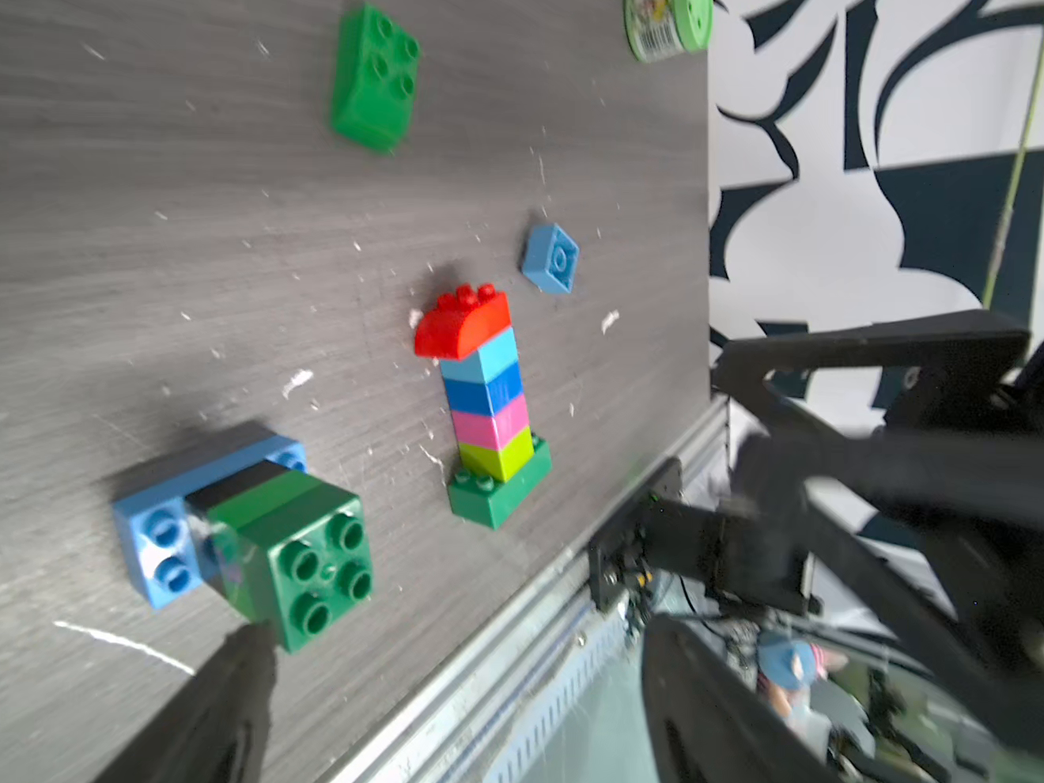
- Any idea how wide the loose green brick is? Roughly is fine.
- around 0.04 meters
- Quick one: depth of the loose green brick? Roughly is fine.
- around 0.23 meters
